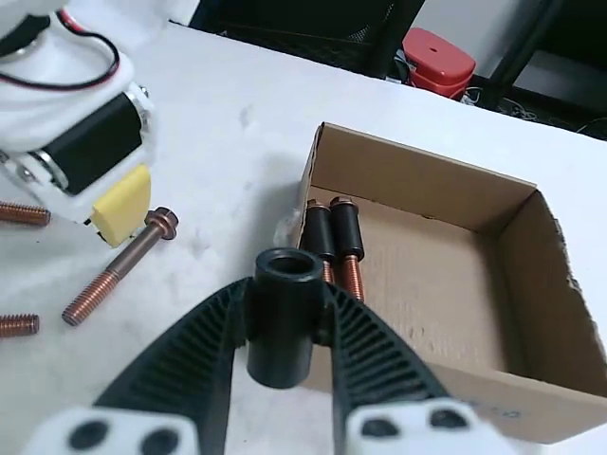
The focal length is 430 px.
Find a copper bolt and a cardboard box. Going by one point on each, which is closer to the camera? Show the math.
Copper bolt: pixel (161, 222), depth ≈ 23.2 cm
Cardboard box: pixel (467, 274), depth ≈ 26.8 cm
Compare the depths: 23.2 < 26.8
Answer: copper bolt
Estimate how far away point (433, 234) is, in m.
0.287
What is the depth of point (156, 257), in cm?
23.1
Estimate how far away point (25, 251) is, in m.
0.218
